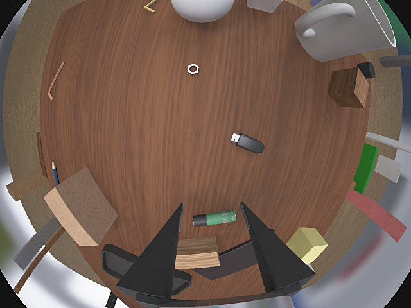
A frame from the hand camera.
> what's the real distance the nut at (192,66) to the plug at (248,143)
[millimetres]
92
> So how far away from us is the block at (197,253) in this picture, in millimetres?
155
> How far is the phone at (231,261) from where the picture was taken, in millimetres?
195
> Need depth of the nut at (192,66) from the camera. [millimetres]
121
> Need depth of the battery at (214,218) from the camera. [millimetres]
159
